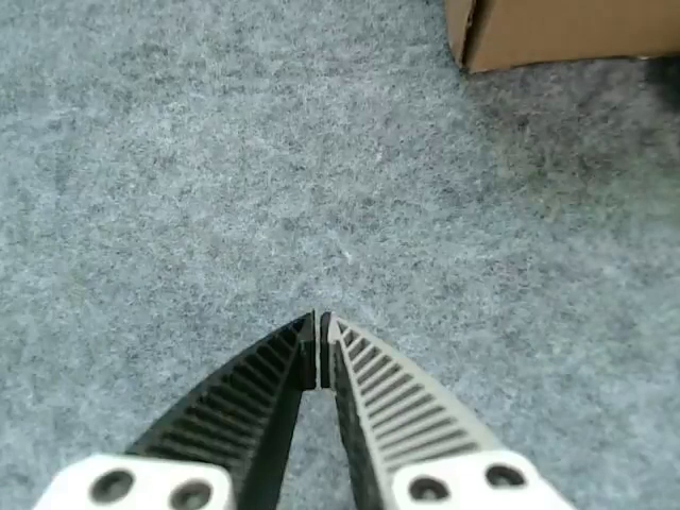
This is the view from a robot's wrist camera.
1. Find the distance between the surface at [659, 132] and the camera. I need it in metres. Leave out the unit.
0.137
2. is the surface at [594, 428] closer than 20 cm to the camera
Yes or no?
Yes
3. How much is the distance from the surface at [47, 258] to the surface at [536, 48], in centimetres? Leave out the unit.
15.8
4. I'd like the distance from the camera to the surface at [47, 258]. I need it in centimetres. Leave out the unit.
15.2
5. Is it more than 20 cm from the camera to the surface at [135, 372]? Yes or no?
No
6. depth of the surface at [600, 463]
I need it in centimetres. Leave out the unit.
12.8
